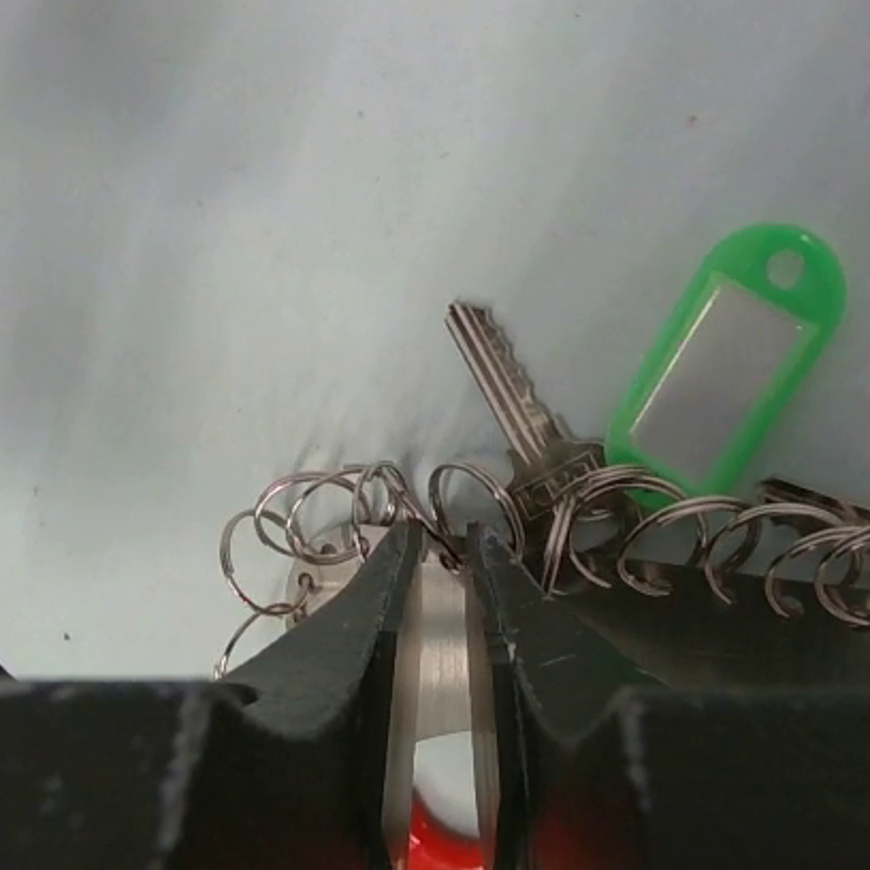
Q: Moving a pointer rightward across the image, is the green tag located at 734,348 reached after the silver key located at 551,459?
A: yes
Q: Which way would a fan aimed from the green tag located at 734,348 at the silver key located at 551,459 push the air, left or right as seen by the camera?
A: left
